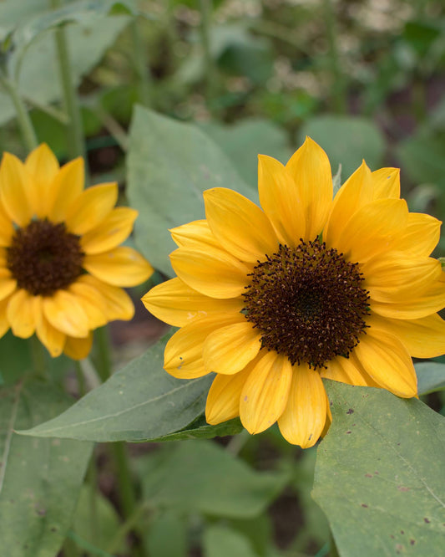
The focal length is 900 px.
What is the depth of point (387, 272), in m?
0.303
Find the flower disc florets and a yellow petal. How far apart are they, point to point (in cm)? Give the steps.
Flower disc florets: pixel (308, 303), depth: about 32.2 cm
Yellow petal: pixel (312, 185), depth: about 31.0 cm
Difference across the image: about 4.1 cm
Depth difference = 32.2 - 31.0 = 1.2 cm
Straight-line distance = sqrt(difference across the image^2 + depth difference^2) = sqrt(4.1^2 + 1.2^2) = 4.3 cm
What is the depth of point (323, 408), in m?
0.301
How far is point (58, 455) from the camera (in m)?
0.354
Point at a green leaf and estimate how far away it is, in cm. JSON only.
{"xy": [132, 404], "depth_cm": 31.1}
